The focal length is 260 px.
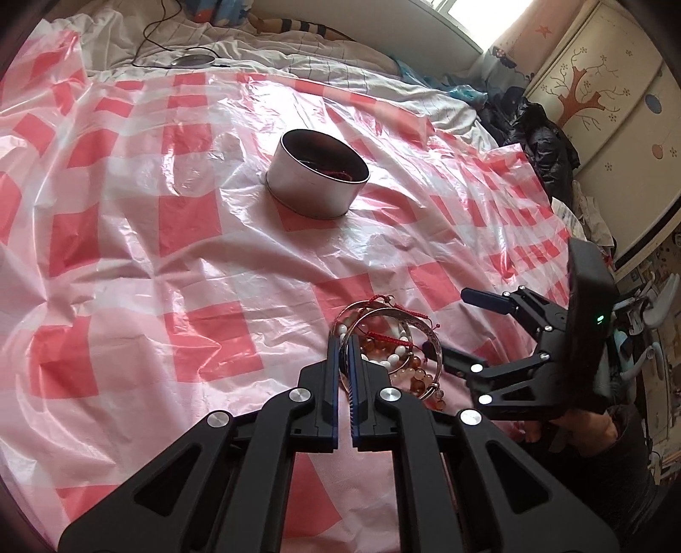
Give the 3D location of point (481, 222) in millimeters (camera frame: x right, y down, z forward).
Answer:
(250, -95, 401)

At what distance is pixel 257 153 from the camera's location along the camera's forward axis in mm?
257

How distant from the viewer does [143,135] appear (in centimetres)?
19.2

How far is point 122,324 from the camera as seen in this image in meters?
0.120

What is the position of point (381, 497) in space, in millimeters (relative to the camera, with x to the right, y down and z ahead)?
(27, 136, 118)

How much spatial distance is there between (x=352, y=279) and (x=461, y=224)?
237 mm

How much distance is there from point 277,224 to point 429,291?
0.160 meters

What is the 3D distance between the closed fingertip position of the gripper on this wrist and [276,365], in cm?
5.1

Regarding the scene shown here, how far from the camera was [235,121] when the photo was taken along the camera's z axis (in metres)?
0.266

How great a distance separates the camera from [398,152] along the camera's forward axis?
1.387ft

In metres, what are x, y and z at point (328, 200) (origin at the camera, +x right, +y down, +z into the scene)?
(-0.008, -0.071, 0.236)

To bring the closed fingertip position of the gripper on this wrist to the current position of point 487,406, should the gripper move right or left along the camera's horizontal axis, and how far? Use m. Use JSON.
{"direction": "right", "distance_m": 0.087}

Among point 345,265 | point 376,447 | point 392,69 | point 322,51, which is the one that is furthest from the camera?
point 392,69

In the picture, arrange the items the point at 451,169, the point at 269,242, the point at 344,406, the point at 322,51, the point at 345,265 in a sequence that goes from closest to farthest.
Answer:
1. the point at 344,406
2. the point at 269,242
3. the point at 345,265
4. the point at 451,169
5. the point at 322,51

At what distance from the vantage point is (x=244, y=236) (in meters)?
0.196

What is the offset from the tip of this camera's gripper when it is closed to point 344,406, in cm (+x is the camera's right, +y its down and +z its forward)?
(0.5, 4.6, 2.0)

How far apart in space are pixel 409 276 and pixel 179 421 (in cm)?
22.7

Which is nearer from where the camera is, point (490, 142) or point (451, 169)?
point (451, 169)

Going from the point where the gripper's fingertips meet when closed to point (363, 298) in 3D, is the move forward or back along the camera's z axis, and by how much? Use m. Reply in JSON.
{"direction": "forward", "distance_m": 0.088}

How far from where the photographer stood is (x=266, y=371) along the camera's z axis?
15.1 cm

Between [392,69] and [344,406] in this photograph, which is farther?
[392,69]

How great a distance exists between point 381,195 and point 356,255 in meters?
0.117

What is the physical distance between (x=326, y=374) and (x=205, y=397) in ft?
0.266

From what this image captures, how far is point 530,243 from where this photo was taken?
1.603 feet

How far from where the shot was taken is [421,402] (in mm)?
74

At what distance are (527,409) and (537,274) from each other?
402mm

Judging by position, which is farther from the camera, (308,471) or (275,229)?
(275,229)
